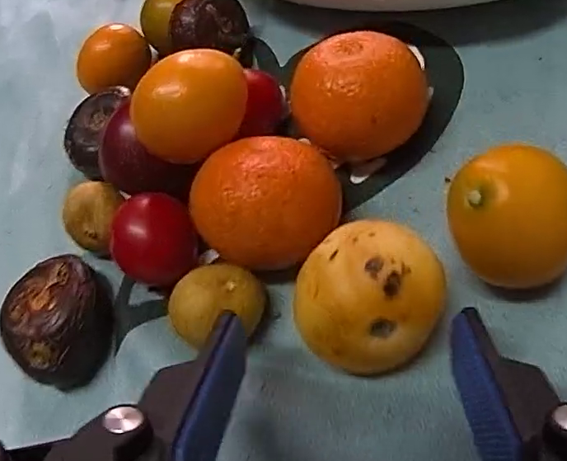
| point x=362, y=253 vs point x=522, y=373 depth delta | 1.1 inches |
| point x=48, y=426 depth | 6.1 inches |
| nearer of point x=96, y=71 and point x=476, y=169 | point x=476, y=169 |
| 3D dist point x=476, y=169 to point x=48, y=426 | 6.2 inches |
